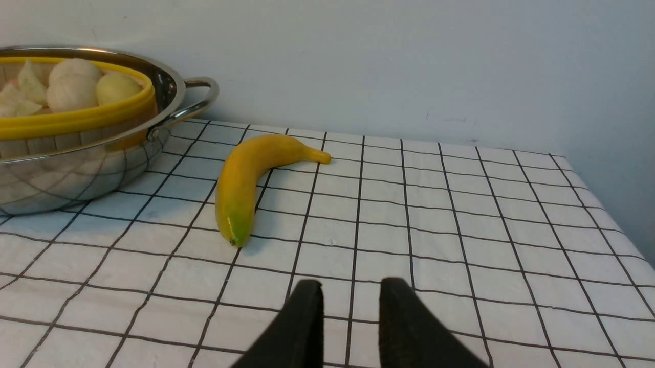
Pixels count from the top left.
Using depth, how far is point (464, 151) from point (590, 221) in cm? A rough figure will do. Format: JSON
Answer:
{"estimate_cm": 17}
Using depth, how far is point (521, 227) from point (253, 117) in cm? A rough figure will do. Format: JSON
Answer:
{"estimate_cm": 35}
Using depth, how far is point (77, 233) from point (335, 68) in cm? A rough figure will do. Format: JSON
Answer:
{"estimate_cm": 33}
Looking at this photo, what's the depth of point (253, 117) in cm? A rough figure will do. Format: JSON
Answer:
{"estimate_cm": 60}
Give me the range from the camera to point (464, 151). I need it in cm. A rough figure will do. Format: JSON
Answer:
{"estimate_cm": 59}
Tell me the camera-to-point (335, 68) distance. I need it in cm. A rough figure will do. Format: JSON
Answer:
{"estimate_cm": 56}
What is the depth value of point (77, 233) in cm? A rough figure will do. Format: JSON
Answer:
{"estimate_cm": 39}
